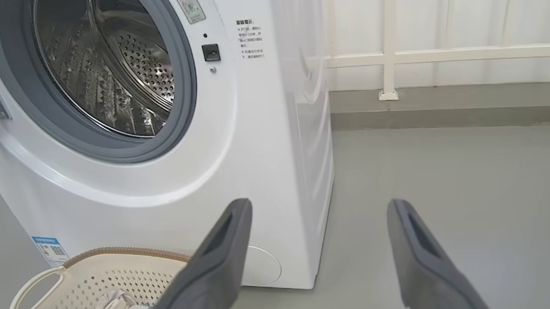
With point (168, 266) set to zero depth, point (329, 207) sits at 215mm.
Point (106, 266) appears at a camera distance of 658mm.
Point (254, 38) sits 416mm from the camera.
